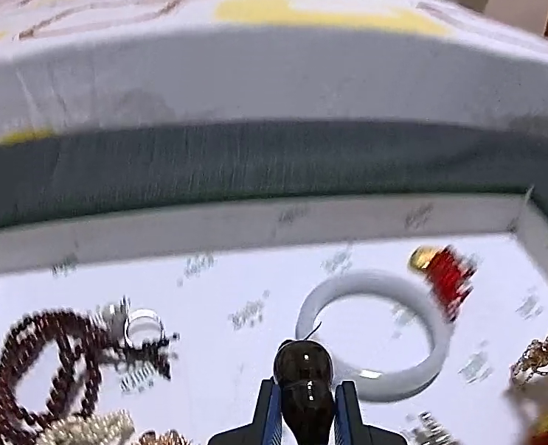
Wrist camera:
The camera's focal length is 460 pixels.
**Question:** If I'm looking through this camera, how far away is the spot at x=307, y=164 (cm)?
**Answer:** Maybe 35.2cm.

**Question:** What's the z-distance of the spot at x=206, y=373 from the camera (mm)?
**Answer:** 182mm or so.

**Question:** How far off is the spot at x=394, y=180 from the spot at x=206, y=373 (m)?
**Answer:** They're about 0.223m apart.

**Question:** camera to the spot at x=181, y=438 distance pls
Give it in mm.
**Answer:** 149mm.

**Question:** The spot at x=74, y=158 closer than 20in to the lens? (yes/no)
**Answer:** yes

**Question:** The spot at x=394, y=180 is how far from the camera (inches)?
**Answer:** That's 13.5in.

